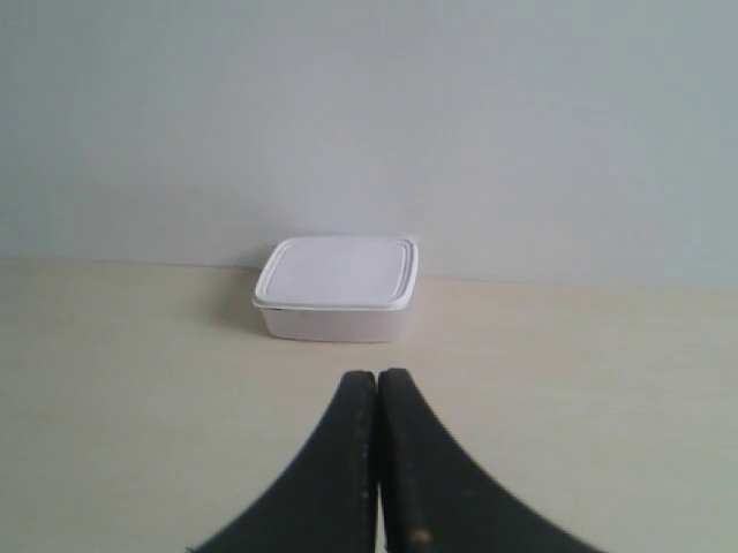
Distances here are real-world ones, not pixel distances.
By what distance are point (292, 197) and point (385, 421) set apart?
621 mm

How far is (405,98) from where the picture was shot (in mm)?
586

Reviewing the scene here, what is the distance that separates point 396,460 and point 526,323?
595 mm

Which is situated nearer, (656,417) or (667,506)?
(667,506)

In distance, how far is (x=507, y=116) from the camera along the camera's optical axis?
22.61 inches

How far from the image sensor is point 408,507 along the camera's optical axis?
0.07 m

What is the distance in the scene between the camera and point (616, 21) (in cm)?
49.8

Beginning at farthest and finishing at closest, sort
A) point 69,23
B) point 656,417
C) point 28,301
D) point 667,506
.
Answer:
1. point 28,301
2. point 69,23
3. point 656,417
4. point 667,506

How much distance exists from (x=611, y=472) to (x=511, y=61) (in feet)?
1.25

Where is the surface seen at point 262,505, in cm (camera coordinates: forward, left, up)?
(7.1, 1.3, -3.1)

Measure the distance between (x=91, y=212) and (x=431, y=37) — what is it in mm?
530

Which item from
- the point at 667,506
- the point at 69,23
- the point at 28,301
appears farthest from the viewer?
the point at 28,301

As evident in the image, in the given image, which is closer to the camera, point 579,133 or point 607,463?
point 607,463

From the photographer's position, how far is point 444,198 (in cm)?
65.4

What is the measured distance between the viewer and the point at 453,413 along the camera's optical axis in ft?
1.85

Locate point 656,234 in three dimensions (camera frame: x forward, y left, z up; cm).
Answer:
(62.3, -31.4, 2.2)

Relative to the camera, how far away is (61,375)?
26.38 inches

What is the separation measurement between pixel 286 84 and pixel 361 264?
0.22 m

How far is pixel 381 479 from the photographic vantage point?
10.5cm

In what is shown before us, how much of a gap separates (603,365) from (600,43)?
0.32 meters

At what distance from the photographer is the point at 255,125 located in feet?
2.12

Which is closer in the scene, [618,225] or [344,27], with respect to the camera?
[344,27]

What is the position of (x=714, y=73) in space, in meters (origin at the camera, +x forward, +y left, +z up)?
(0.508, -0.307, 0.161)
